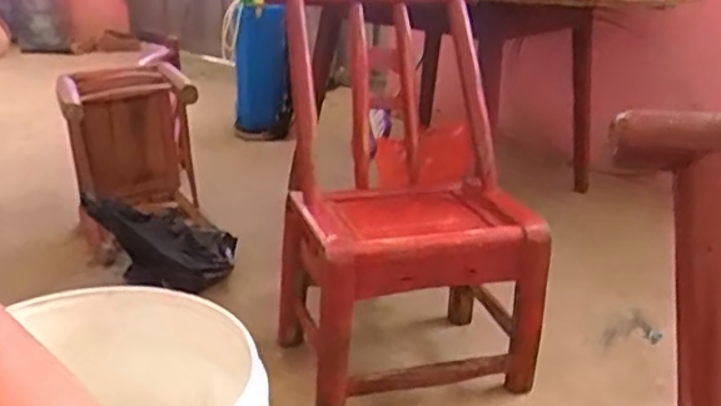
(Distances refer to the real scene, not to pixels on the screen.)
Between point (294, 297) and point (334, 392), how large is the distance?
212 millimetres

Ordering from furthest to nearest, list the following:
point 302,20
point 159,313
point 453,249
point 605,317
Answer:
point 605,317 > point 302,20 > point 453,249 > point 159,313

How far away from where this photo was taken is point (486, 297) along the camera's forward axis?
130.5cm

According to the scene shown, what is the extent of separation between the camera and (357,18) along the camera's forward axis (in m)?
1.299

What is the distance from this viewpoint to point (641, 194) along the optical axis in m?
2.163

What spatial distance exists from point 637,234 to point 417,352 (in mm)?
991

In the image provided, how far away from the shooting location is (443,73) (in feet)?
7.574

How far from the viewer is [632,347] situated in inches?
55.47

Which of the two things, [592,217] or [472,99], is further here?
[592,217]

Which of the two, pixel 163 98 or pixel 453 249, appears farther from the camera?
pixel 163 98

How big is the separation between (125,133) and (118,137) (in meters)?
0.022

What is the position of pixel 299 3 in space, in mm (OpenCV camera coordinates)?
(-102, -335, 1225)

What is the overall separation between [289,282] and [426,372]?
0.967 feet

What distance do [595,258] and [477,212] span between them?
1.063 metres

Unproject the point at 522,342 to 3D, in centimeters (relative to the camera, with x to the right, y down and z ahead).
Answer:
(25.9, 22.3, 118.0)

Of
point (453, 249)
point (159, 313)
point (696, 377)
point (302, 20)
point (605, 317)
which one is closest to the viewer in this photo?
point (696, 377)

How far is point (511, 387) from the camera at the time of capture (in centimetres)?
126.7

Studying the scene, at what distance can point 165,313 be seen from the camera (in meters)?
0.782

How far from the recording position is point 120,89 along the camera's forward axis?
166.8 centimetres

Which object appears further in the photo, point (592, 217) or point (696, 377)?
point (592, 217)

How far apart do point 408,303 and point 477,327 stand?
0.145 m

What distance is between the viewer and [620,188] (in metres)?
2.204

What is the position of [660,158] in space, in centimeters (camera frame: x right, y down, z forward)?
(17.3, -2.6, 42.2)
